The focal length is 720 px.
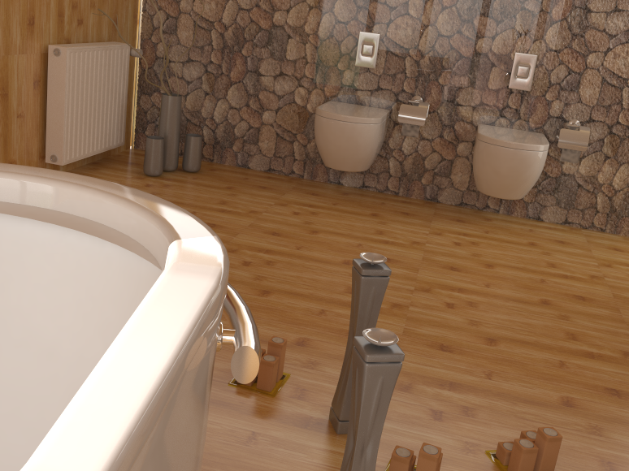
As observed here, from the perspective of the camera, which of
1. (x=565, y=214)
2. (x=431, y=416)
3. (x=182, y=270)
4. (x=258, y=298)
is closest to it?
(x=182, y=270)

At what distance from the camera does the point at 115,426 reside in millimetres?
746

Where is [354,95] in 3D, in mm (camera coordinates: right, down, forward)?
(238, -832, 4249)

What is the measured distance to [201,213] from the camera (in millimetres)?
3529

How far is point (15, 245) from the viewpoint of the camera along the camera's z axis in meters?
1.33

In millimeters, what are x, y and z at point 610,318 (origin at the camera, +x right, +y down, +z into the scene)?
(1181, 331, 2912)

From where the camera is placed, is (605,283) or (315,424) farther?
(605,283)

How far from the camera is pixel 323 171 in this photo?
4.42 metres

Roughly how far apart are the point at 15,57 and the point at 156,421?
298 cm

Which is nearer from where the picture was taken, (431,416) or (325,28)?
(431,416)

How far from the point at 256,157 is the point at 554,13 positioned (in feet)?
6.27

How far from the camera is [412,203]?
14.0 feet

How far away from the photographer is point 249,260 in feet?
9.87

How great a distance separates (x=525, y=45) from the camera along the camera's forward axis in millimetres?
3963

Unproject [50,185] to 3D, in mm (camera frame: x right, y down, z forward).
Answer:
(-482, -91, 1305)

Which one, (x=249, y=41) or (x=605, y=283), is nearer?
(x=605, y=283)

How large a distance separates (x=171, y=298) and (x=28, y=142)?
116 inches

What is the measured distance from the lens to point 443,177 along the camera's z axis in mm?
4267

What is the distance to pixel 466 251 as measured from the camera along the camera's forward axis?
3509mm

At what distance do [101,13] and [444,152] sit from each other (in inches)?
83.3

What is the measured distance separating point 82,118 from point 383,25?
5.77 ft

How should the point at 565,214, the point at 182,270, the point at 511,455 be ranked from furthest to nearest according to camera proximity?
the point at 565,214 → the point at 511,455 → the point at 182,270

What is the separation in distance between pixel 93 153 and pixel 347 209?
1.44 meters
